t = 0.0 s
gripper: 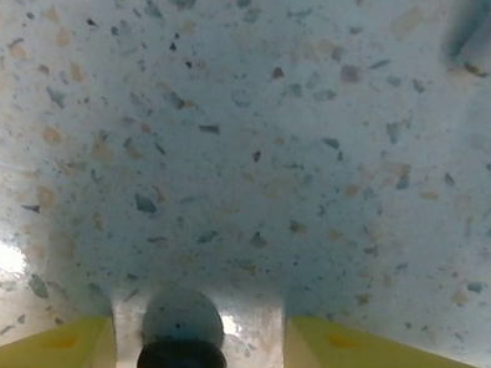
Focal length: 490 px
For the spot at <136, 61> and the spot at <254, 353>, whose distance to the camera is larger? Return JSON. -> {"value": "spot at <254, 353>"}
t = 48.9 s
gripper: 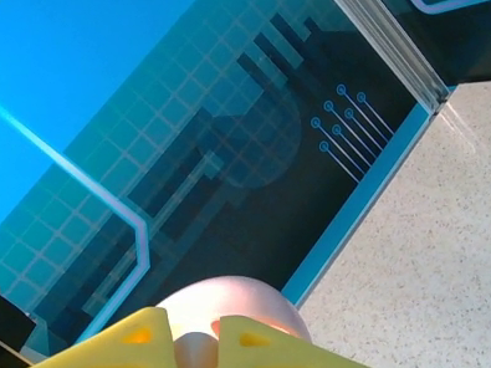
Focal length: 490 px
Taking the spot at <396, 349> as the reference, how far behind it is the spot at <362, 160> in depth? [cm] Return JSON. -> {"value_cm": 27.8}
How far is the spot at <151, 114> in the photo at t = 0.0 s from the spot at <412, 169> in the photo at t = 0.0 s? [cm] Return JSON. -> {"value_cm": 4.6}
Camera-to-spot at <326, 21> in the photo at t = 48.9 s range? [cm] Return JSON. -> {"value_cm": 80.6}
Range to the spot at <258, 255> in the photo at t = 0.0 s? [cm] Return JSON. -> {"value_cm": 9.0}
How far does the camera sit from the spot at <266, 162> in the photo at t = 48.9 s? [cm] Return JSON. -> {"value_cm": 78.6}
